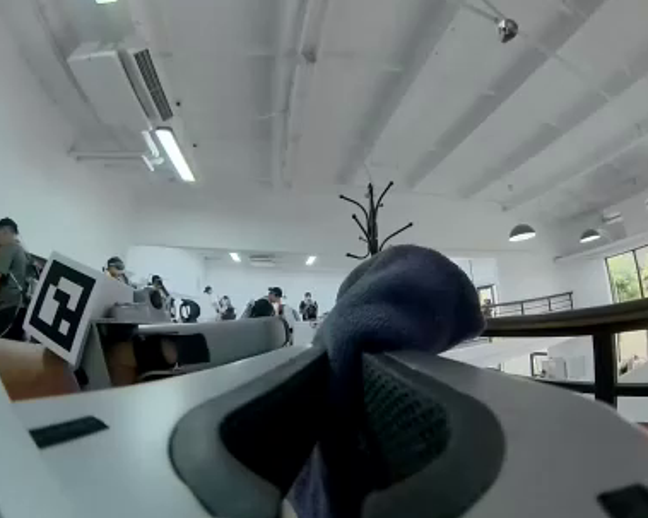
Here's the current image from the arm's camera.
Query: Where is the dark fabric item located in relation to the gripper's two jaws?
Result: The dark fabric item is held between the two jaws of the gripper.
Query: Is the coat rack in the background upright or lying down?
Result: Upright
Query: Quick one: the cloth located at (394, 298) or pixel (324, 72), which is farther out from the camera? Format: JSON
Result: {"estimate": "pixel (324, 72)"}
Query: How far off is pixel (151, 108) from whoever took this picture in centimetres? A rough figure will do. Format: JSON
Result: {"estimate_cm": 244}
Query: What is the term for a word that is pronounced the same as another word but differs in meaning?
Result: A homophone
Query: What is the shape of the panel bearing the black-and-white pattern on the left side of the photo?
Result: The panel is square.
